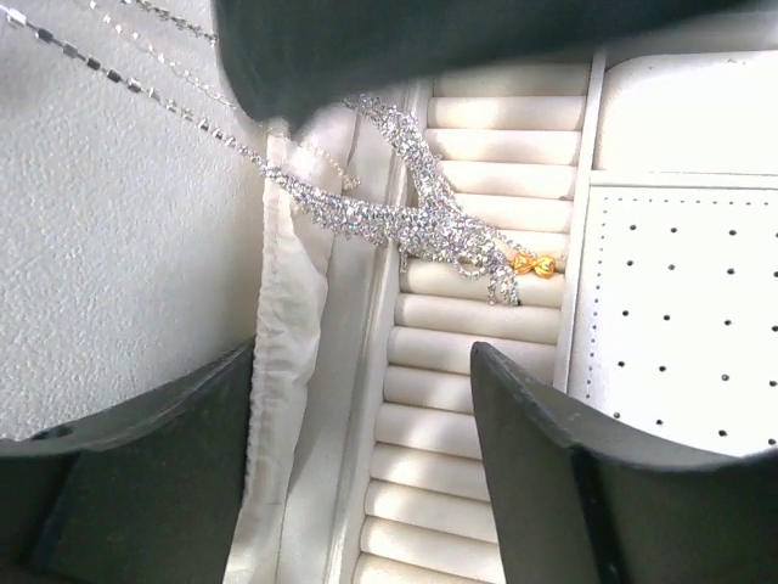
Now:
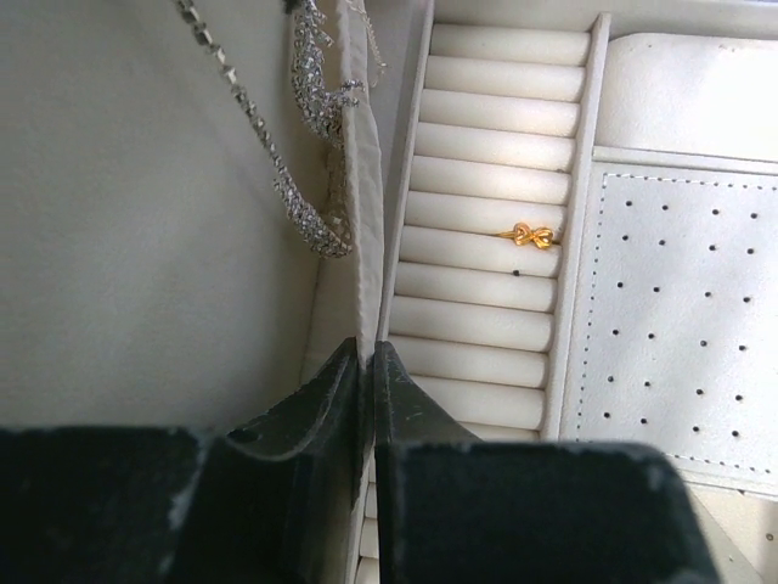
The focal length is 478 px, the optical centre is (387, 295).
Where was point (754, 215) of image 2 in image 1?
[776, 235]
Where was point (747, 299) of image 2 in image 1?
[775, 328]
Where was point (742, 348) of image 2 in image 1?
[773, 384]
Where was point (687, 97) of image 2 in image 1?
[694, 116]
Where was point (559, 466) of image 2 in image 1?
on the gripper
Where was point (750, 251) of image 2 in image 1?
[776, 274]
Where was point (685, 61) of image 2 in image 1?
[690, 80]
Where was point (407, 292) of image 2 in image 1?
[411, 322]
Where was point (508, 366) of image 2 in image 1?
hidden
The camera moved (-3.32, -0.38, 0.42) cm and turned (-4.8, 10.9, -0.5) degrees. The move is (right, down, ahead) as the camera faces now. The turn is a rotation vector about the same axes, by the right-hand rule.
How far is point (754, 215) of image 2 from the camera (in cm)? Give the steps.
In image 1: (776, 235)
Lens distortion: small
Corrected for the turn = (776, 235) rotated by (4.8, -10.9, 0.5) degrees = (648, 206)
Shift in x = 648 - 754 = -106 px
Pixels from centre = 648 - 387 = 261 px
Depth = (focal length * move right - pixels from centre * move ahead) / shift = (478 * (-3.32) - 261 * 0.42) / (-106) = (-1586.96 - 109.62) / (-106) = -1696.58 / (-106) = 16.0 cm
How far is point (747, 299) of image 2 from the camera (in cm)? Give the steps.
In image 1: (775, 328)
Lens distortion: small
Corrected for the turn = (775, 328) rotated by (4.8, -10.9, 0.5) degrees = (642, 289)
Shift in x = 642 - 747 = -105 px
Pixels from centre = 642 - 387 = 255 px
Depth = (focal length * move right - pixels from centre * move ahead) / shift = (478 * (-3.32) - 255 * 0.42) / (-105) = (-1586.96 - 107.1) / (-105) = -1694.06 / (-105) = 16.1 cm
